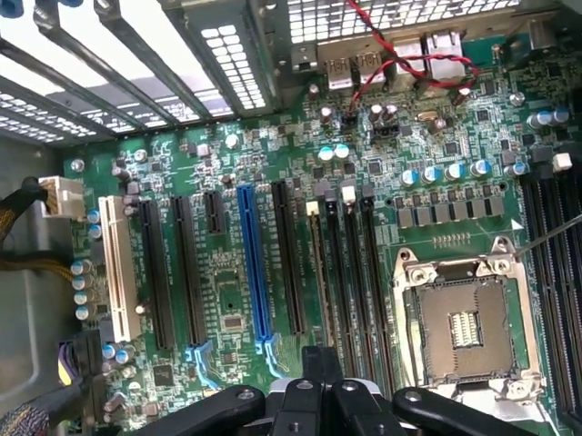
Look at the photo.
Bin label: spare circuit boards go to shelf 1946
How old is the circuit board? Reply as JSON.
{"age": null, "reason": "can't tell from the photo"}
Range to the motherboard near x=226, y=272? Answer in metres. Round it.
0.22 m
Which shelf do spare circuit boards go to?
Shelf 1946
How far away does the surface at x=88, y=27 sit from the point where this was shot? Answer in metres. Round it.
0.12 m
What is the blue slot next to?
The blue slot is next to black slots on the green board.
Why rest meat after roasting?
Resting lets the juices settle back into the meat so it stays moist when cut.
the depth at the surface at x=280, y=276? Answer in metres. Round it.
0.22 m
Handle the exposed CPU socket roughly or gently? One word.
Gently
